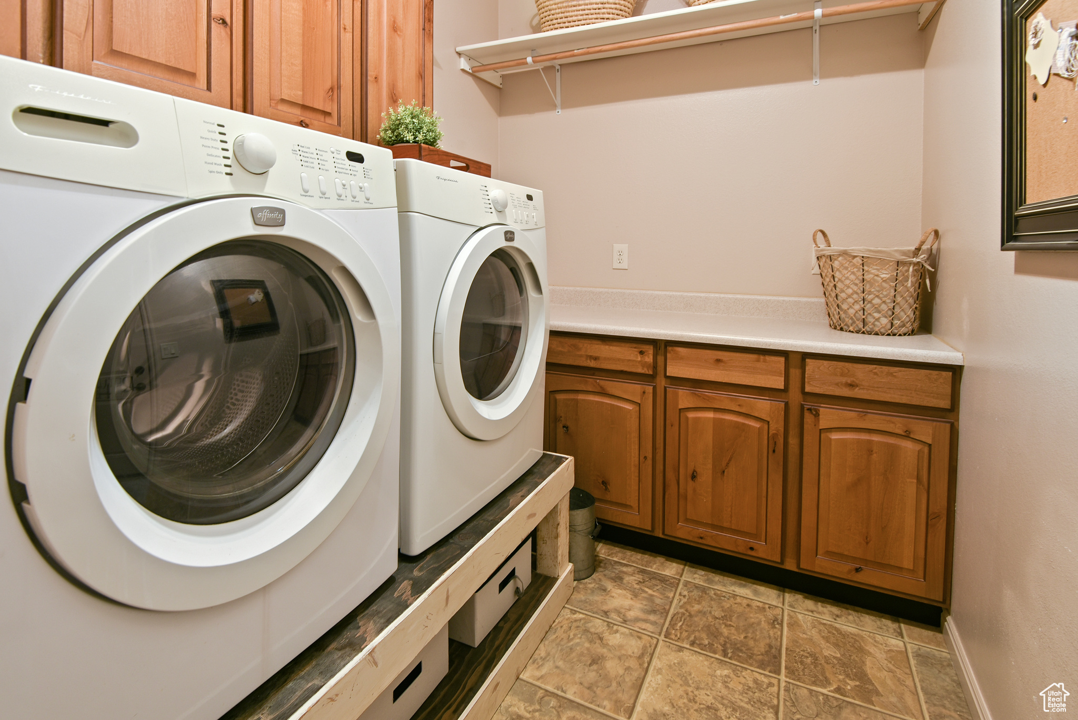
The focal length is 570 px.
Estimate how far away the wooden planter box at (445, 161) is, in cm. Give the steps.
Endpoints: (387, 147), (491, 167)
Real size ≈ 29.6 cm
Size in the image = √((491 - 387)² + (167 - 147)²) = 106 px
Depth = focal length · real size / size in the image = 570 · 29.6 / 106 = 159.2 cm
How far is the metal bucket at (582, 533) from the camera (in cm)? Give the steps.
Endpoints: (581, 489), (581, 579)
Real size ≈ 30.3 cm
Size in the image = 579 - 489 = 90 px
Depth = focal length · real size / size in the image = 570 · 30.3 / 90 = 191.9 cm
